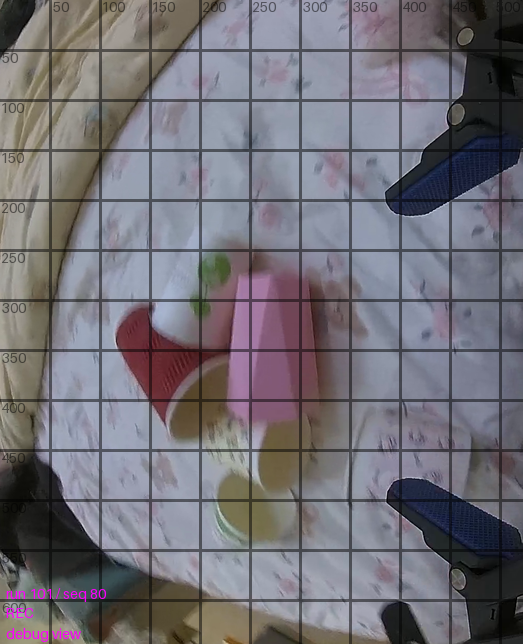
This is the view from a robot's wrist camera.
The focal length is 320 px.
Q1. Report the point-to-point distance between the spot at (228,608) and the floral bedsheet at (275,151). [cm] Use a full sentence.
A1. The distance of the spot at (228,608) from the floral bedsheet at (275,151) is about 183.4 centimeters.

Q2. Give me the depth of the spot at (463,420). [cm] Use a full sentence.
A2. The depth of the spot at (463,420) is 17.2 centimeters.

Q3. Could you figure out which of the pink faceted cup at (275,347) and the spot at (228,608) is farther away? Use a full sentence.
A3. Ranking the pink faceted cup at (275,347) and the spot at (228,608) by depth, the farther comes out as the spot at (228,608).

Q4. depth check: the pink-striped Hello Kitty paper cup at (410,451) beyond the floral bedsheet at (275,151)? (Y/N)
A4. N.

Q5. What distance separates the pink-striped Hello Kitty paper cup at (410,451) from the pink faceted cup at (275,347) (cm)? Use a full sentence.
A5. The actual distance between the pink-striped Hello Kitty paper cup at (410,451) and the pink faceted cup at (275,347) is close to 10.5 centimeters.

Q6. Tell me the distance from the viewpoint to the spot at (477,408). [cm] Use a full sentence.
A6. Measured from the camera, the spot at (477,408) is 16.5 centimeters away.

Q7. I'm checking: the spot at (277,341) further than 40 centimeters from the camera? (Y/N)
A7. N.

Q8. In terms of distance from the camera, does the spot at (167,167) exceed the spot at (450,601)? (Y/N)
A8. Y.

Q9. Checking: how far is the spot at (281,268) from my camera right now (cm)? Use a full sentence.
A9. The spot at (281,268) appears at a camera distance of 24.5 centimeters.

